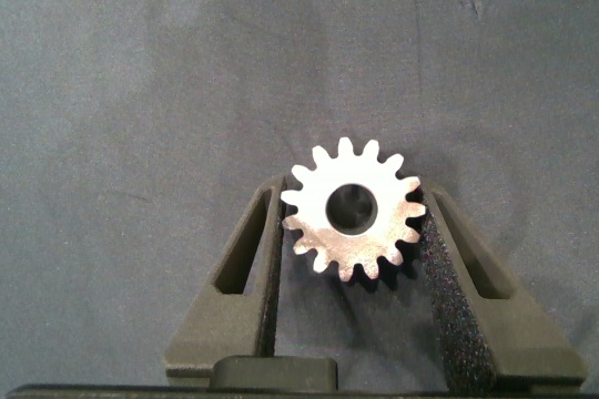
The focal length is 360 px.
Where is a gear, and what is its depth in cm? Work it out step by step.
Position in the image: (352, 203)
Endpoints: (348, 138), (358, 263)
Apparent span = sqrt((358 - 348)^2 + (263 - 138)^2) = 125 px
True span: about 3.9 cm
Depth = focal length * true span / apparent span = 360 * 3.9 / 125 = 11.2 cm
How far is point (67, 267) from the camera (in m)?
0.14
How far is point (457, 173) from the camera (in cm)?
12.7
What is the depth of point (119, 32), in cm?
13.6
